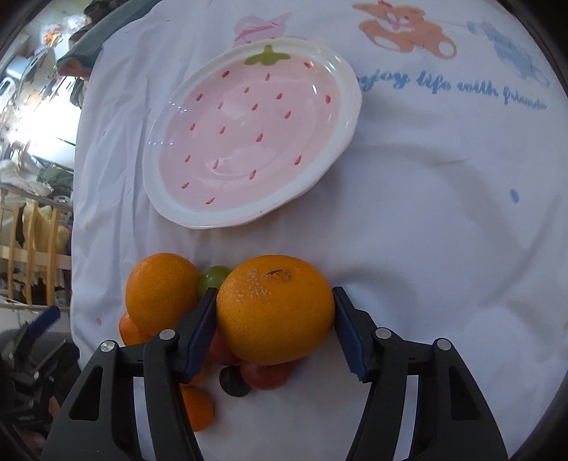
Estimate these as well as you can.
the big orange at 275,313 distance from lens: 89 mm
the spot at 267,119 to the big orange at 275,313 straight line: 154 mm
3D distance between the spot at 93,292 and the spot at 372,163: 318 mm
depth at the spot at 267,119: 167 mm
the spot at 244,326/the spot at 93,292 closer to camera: the spot at 244,326
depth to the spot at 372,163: 121 mm
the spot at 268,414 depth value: 116 mm
